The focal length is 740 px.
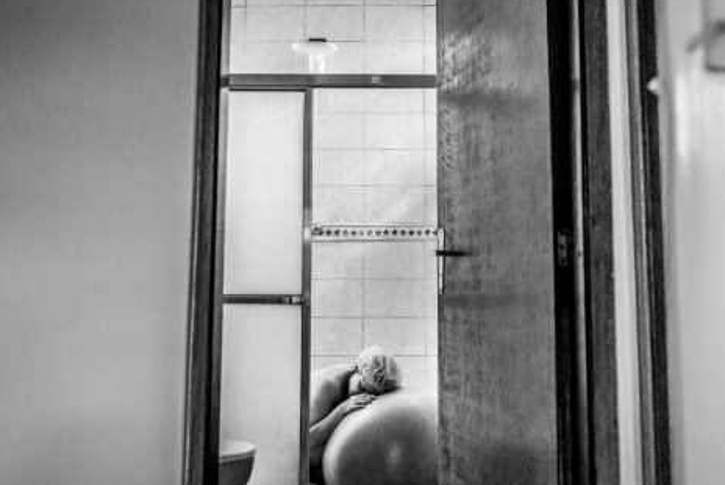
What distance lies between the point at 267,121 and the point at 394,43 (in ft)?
2.95

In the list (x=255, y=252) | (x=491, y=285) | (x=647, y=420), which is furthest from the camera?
(x=255, y=252)

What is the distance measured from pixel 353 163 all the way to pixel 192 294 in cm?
251

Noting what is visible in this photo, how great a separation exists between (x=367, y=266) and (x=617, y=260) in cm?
249

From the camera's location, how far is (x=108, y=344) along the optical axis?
163 cm

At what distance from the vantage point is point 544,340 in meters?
1.65

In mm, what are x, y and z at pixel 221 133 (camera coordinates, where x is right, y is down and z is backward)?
(-323, -249, -1712)

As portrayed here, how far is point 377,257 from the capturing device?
13.2 feet

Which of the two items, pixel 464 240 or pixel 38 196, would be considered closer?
pixel 38 196

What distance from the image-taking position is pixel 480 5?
6.80 ft

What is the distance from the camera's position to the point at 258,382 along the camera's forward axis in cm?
346

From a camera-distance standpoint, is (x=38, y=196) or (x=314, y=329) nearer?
(x=38, y=196)

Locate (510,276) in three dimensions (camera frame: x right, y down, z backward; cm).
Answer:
(36, 8, -181)

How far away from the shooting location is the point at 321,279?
13.2ft

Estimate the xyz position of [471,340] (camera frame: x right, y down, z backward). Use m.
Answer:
(0.30, 0.27, -2.06)

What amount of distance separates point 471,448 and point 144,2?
1403 mm

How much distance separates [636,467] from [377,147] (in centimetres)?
276

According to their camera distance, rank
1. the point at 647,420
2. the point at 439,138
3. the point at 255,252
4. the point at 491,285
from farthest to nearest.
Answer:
1. the point at 255,252
2. the point at 439,138
3. the point at 491,285
4. the point at 647,420

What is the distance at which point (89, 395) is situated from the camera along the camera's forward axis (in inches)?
63.8

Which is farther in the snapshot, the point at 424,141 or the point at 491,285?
the point at 424,141

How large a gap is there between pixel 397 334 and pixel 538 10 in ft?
8.23

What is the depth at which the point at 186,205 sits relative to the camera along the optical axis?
5.39 ft

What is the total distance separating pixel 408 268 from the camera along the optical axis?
4.00m
